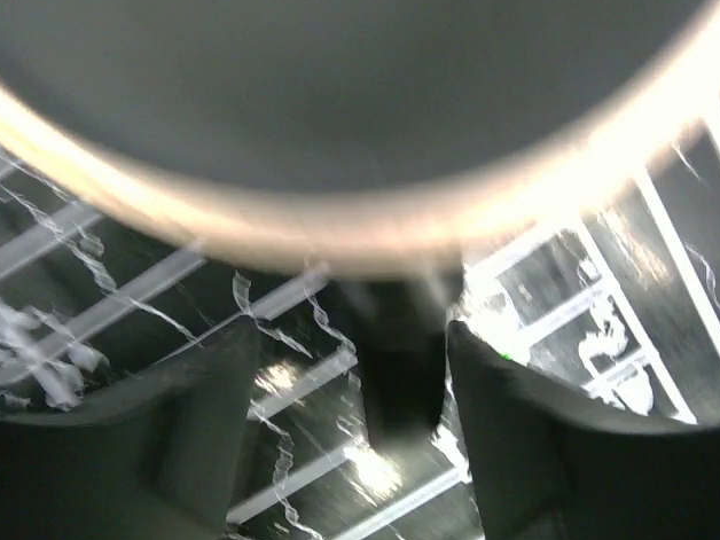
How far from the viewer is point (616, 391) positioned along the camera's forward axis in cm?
18.7

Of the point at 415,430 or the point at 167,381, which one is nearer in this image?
the point at 167,381

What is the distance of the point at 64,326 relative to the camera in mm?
174

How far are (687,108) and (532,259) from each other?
0.083 metres

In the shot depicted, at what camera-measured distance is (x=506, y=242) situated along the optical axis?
17.7cm

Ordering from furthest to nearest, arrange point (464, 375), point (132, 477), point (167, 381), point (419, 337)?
point (419, 337), point (464, 375), point (167, 381), point (132, 477)

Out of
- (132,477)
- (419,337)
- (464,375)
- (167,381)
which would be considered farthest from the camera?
(419,337)

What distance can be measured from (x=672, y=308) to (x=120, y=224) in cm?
22.4

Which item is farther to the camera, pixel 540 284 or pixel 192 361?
pixel 540 284

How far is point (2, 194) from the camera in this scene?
0.546ft

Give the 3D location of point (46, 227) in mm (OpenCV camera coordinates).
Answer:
(-119, -16, 169)

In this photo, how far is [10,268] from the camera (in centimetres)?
17.0

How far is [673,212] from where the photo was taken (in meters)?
0.177

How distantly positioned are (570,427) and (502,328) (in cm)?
11.7

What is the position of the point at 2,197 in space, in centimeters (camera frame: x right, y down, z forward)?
(-13.4, -2.7, 16.7)

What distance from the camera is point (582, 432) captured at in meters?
0.064

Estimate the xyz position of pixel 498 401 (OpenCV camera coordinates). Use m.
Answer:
(0.031, 0.030, 0.101)

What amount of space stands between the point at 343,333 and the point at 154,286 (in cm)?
7.6

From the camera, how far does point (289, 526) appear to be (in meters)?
0.190

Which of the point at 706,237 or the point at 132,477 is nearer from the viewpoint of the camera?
the point at 132,477

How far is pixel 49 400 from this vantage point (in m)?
0.178

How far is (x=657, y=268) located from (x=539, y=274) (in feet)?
0.162

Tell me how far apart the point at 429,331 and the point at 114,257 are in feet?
0.408
